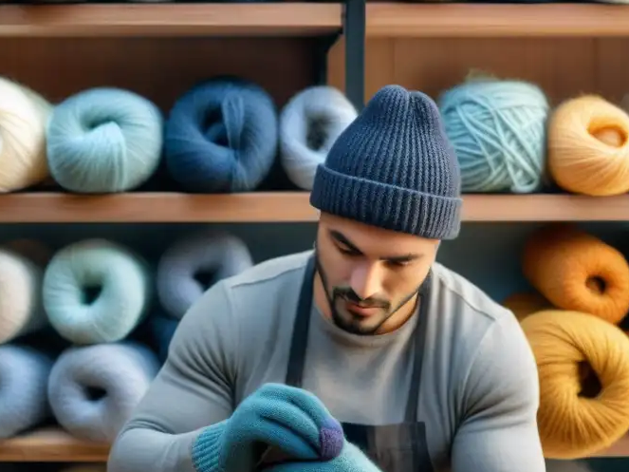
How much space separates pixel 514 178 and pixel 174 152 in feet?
2.09

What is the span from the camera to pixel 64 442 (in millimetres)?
1701

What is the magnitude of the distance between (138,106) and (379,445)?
82 centimetres

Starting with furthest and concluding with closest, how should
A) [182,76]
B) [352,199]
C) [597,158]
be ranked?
[182,76] > [597,158] > [352,199]

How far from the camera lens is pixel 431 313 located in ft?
4.18

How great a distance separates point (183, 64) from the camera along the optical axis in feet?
6.57

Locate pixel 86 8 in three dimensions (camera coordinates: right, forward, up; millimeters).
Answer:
(-414, 1662, 414)

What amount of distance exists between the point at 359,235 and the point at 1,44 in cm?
121

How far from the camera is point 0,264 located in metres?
1.71

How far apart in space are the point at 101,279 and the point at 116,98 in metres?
0.34

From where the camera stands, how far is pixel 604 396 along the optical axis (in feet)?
5.36

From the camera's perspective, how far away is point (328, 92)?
67.6 inches

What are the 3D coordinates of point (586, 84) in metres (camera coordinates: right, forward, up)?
(0.61, 2.02, 0.34)

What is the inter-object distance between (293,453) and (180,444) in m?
0.17

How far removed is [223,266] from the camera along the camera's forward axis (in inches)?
69.4

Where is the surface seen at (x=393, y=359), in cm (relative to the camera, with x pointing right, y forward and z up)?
(11, 125, -17)

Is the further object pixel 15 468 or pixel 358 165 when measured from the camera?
pixel 15 468

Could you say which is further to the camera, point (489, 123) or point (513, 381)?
point (489, 123)

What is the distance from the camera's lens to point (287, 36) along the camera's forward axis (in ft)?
6.47

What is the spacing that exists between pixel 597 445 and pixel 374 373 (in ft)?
2.03

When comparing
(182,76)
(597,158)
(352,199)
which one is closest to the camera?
(352,199)

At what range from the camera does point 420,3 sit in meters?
1.67

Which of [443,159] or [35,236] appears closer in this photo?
[443,159]
